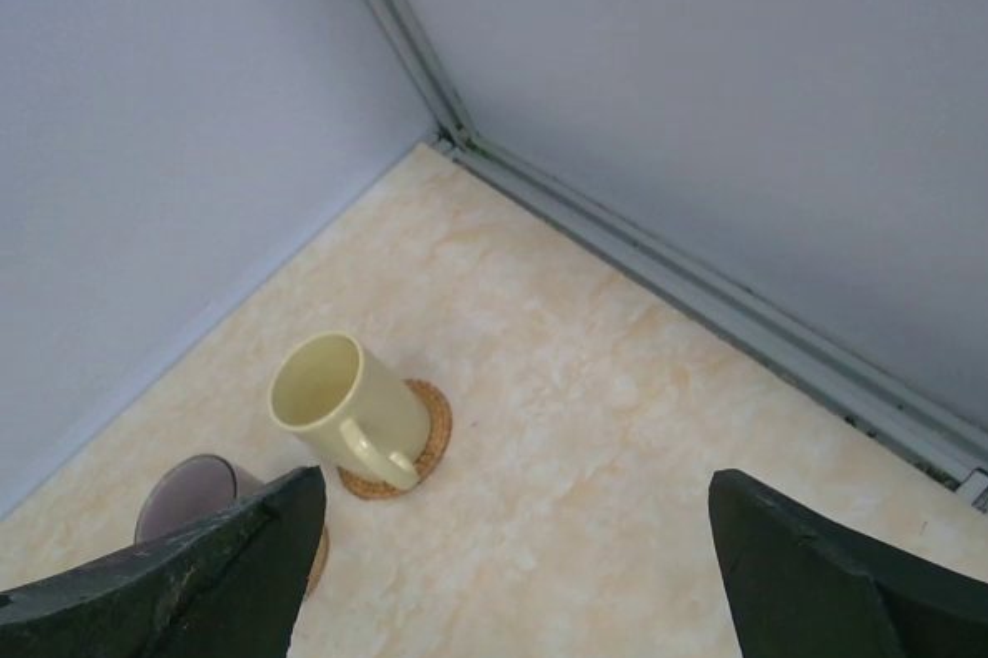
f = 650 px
What distance lies between the yellow cup and the tips of the gripper? Use cm. Number only.
32.3
Q: how far are the fingertips from the woven coaster @ (x=368, y=489)? Use cm. Number only.
38.8
